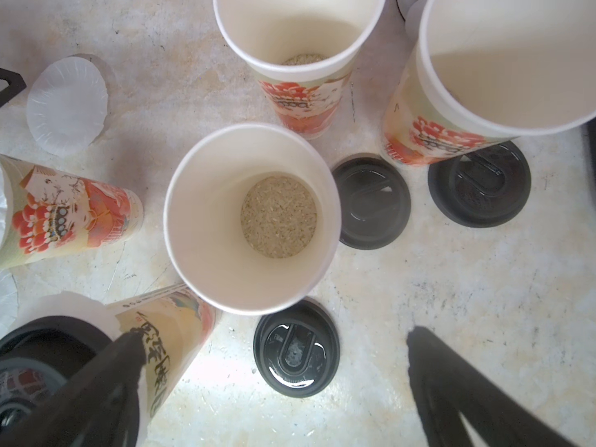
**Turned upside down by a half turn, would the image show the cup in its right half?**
no

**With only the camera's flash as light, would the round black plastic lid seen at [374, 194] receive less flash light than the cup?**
yes

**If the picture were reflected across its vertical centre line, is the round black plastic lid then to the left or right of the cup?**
right

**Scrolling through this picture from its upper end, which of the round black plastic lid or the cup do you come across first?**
the cup

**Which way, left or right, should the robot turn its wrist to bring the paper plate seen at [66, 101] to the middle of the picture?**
left

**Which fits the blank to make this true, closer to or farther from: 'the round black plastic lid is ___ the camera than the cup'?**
farther from

